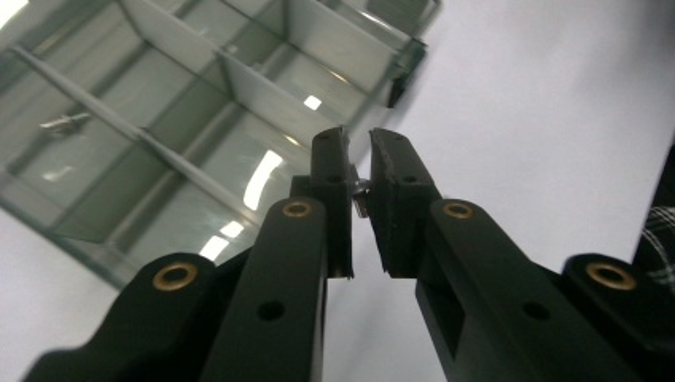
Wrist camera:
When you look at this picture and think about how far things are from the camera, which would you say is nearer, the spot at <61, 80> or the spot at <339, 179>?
The nearer one is the spot at <339, 179>.
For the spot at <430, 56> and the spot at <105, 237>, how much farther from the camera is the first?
Around 5.9 cm, I think.
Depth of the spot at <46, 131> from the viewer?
The camera is 16.9 cm from the spot at <46, 131>.
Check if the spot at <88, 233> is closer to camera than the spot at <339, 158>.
no
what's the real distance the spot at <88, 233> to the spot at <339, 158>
The distance is about 11.6 cm.
